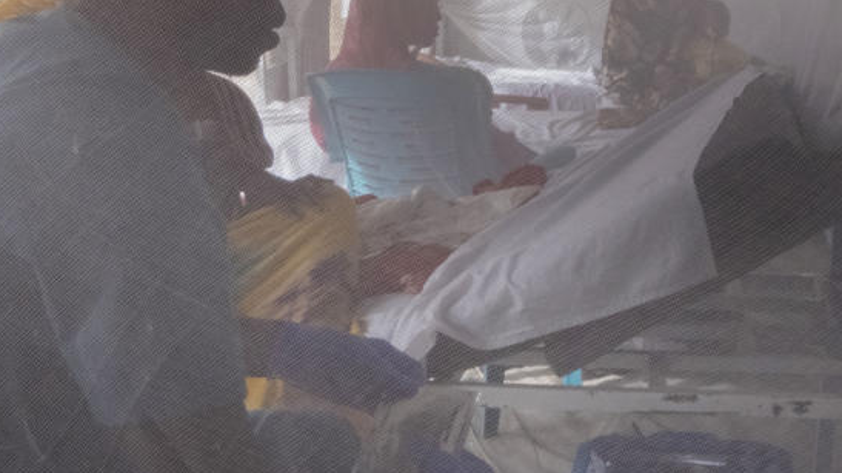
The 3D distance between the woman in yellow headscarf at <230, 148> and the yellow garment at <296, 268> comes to 0.8 feet.
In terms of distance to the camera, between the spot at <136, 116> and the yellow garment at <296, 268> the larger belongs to the yellow garment at <296, 268>.
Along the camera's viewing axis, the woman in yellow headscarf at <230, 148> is 6.4 feet out.
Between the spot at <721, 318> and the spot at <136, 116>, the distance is 4.0 feet.
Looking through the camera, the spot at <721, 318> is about 6.9 feet away.
